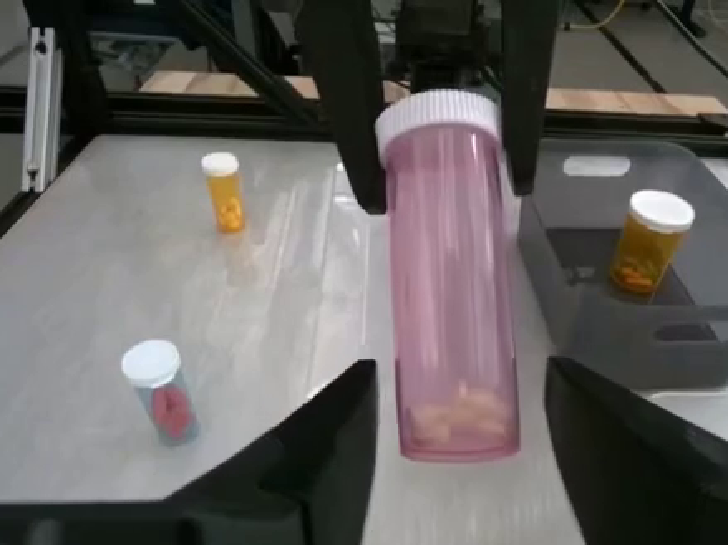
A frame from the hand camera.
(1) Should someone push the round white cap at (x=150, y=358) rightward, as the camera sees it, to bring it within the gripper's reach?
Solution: Yes.
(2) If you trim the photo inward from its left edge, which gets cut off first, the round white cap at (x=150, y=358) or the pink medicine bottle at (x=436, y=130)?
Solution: The round white cap.
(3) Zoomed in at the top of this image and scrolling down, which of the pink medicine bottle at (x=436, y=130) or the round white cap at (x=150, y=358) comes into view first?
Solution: The pink medicine bottle.
